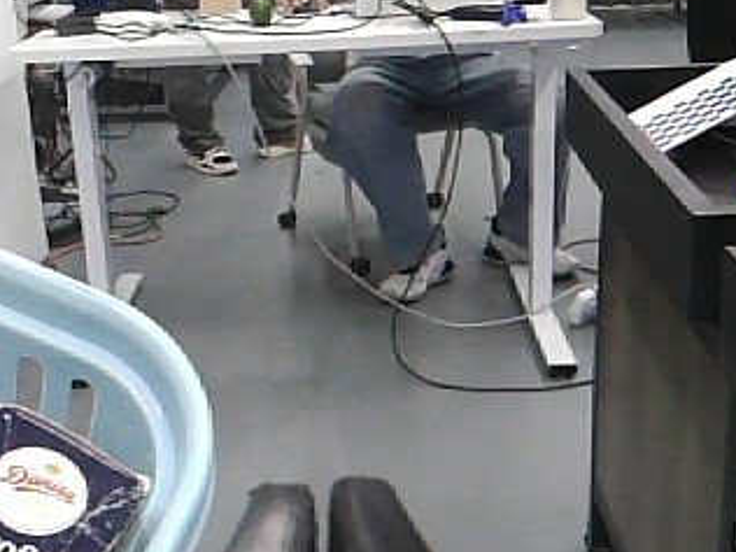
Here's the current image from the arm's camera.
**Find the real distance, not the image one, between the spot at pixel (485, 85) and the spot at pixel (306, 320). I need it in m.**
0.71 m

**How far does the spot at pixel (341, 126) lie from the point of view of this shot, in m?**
2.76 m

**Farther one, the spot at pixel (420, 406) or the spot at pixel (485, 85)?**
the spot at pixel (485, 85)

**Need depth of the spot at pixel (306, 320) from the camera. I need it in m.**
2.82 m

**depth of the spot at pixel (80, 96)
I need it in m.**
2.54 m

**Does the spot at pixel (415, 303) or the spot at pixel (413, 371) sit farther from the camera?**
the spot at pixel (415, 303)

